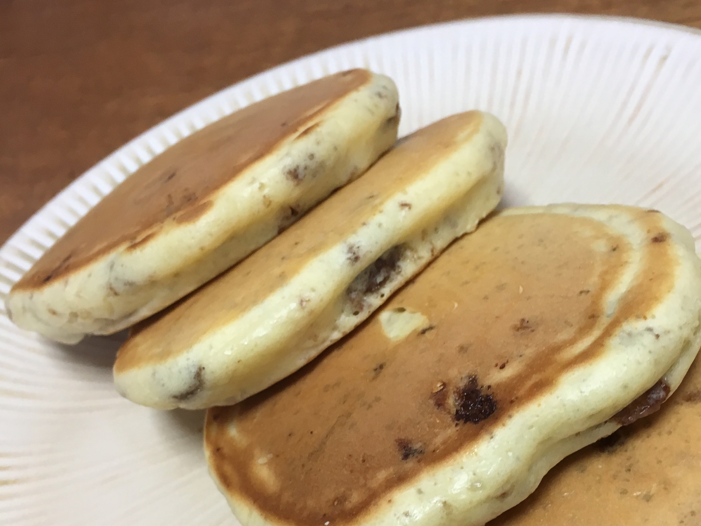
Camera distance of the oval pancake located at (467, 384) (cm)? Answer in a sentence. From the viewpoint of this photo, the oval pancake located at (467, 384) is 16.5 cm away.
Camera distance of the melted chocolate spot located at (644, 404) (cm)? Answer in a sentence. From the viewpoint of this photo, the melted chocolate spot located at (644, 404) is 16.5 cm away.
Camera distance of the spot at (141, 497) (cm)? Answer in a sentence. From the viewpoint of this photo, the spot at (141, 497) is 21.5 cm away.
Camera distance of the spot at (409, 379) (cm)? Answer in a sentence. From the viewpoint of this photo, the spot at (409, 379) is 17.3 cm away.
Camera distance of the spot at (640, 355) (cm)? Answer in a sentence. From the viewpoint of this photo, the spot at (640, 355) is 15.8 cm away.
